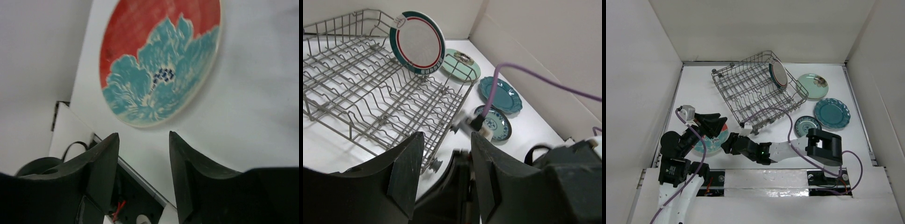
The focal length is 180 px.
(1) how far forward must the claw go to be level with the rack at pixel (359, 93)
Tell me briefly.
Solution: Close to 0.279 m.
(2) How much lateral travel brings the tool tip in line with the rack at pixel (359, 93)? Tell me briefly.
Solution: Probably 0.252 m left.
